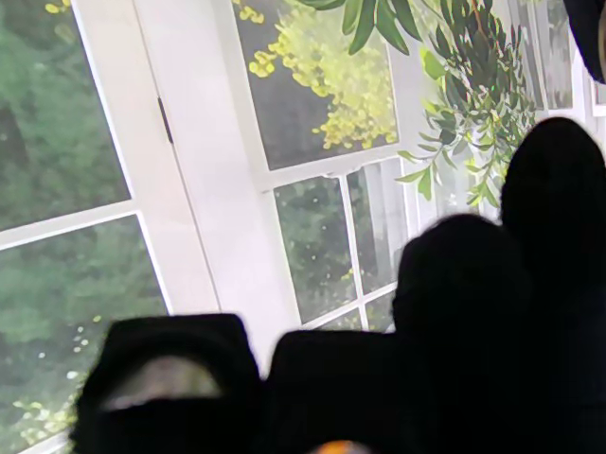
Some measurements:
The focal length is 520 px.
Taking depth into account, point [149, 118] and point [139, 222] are 0.09 metres apart.
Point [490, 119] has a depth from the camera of 0.78 metres.
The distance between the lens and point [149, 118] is 0.49 metres.
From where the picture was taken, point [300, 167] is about 0.58 metres away.
